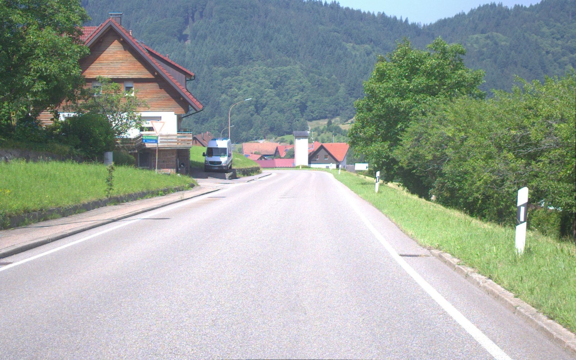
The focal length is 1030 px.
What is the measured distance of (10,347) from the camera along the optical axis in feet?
27.7

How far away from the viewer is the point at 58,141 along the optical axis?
57048mm

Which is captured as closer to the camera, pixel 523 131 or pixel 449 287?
pixel 449 287

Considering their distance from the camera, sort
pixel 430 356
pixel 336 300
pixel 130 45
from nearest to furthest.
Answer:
pixel 430 356, pixel 336 300, pixel 130 45

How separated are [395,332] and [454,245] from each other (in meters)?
8.03

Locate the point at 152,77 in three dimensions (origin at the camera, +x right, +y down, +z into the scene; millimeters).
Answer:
(-9989, -7313, 76750)

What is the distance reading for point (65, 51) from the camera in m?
56.6

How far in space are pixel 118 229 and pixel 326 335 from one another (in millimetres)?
14825

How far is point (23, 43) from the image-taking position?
53589 mm

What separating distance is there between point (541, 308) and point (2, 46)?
154ft

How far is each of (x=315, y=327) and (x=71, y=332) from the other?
2210mm

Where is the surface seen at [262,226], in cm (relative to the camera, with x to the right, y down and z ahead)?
(-55, 116, 2366)

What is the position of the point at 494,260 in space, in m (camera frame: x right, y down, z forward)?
(2.71, 1.09, 13.39)

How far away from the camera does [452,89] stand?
2250 inches

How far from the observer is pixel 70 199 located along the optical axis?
27.4m

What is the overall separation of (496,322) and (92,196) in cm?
2170

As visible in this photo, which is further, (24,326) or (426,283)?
(426,283)

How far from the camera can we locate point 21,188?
24.5 meters

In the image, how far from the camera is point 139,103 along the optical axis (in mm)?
67502

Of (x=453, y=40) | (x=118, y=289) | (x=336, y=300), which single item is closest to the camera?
(x=336, y=300)

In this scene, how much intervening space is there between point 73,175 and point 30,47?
2267 cm

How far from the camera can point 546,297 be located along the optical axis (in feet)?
33.8

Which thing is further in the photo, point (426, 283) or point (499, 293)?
point (426, 283)
